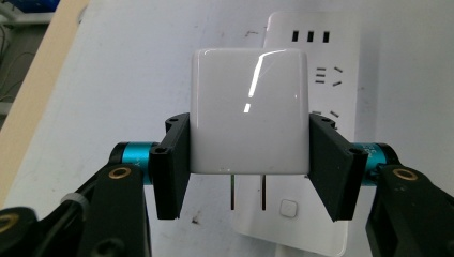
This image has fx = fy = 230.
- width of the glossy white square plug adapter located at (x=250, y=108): 4.7 centimetres
